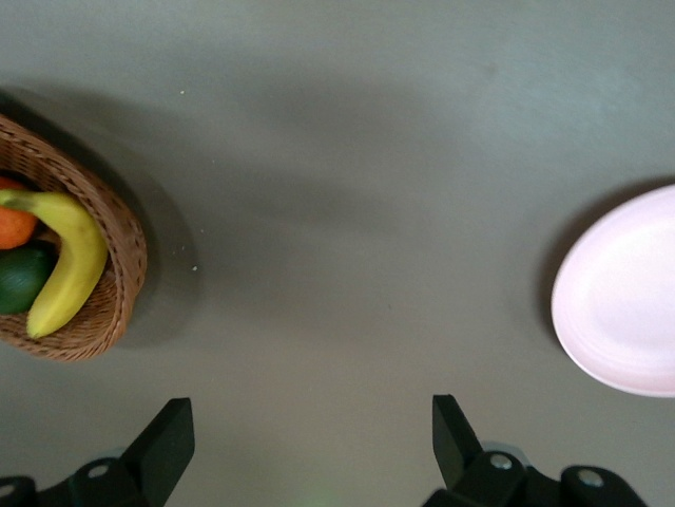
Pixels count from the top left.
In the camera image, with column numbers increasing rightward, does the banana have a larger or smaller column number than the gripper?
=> Smaller.
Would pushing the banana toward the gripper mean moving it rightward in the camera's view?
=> Yes.
